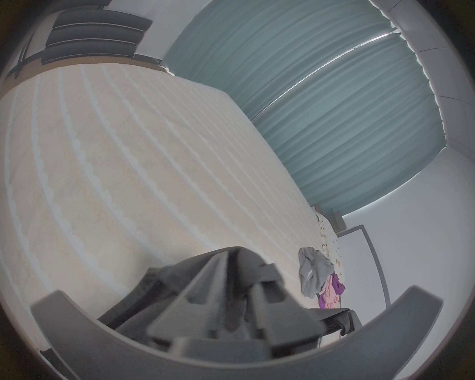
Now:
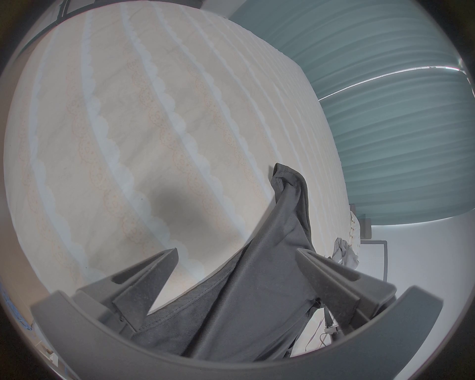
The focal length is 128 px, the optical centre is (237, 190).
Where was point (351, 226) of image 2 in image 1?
[320, 226]
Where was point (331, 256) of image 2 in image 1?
[297, 271]
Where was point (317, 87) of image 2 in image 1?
[249, 107]
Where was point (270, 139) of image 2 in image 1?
[144, 181]
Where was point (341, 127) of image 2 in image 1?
[280, 138]
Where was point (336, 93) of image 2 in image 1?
[267, 108]
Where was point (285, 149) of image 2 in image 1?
[172, 184]
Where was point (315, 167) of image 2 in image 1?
[234, 188]
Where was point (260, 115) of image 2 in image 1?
[132, 160]
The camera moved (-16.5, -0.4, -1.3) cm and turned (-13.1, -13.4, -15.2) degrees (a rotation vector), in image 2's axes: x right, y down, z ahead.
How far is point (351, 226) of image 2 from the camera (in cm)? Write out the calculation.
Same point in image 1: (320, 226)
Lens distortion: too large to triangulate
Estimated depth ≈ 98.1 cm
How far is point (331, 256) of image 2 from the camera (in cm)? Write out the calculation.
Same point in image 1: (297, 271)
Lens distortion: too large to triangulate
Estimated depth ≈ 46.1 cm
